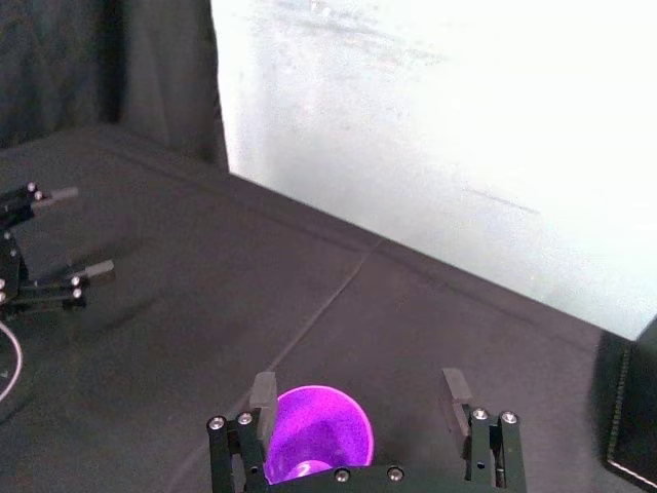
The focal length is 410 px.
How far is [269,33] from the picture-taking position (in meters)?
0.766

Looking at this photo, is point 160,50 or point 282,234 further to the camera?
point 160,50

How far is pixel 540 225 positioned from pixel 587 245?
0.075 meters

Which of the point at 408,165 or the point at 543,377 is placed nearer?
the point at 543,377

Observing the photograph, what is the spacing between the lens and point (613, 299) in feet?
2.124

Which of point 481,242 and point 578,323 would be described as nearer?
point 578,323

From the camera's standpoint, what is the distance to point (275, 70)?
2.627 feet

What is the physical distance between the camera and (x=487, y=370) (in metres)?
0.366

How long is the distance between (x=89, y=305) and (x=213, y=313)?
0.408ft

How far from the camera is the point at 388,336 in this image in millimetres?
391

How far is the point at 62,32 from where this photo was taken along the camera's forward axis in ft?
2.049

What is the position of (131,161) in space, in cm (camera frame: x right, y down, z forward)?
(-31.2, -14.2, 62.6)

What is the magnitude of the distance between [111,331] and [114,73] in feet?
1.815

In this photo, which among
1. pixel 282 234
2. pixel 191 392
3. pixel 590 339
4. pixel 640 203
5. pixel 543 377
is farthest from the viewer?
pixel 640 203

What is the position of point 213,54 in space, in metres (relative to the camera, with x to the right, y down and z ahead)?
(-0.218, -0.361, 0.733)

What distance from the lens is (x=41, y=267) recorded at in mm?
440

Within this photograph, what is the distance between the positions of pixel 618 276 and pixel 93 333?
28.12 inches

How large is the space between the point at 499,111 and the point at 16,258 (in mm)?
607

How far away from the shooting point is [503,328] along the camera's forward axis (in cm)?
40.3

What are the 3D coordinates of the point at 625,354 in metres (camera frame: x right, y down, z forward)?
(0.276, 0.096, 0.377)

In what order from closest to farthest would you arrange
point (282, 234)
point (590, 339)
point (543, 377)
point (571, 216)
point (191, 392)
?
point (191, 392) → point (543, 377) → point (590, 339) → point (282, 234) → point (571, 216)

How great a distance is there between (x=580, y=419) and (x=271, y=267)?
32.5 centimetres

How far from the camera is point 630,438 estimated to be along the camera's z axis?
280 mm
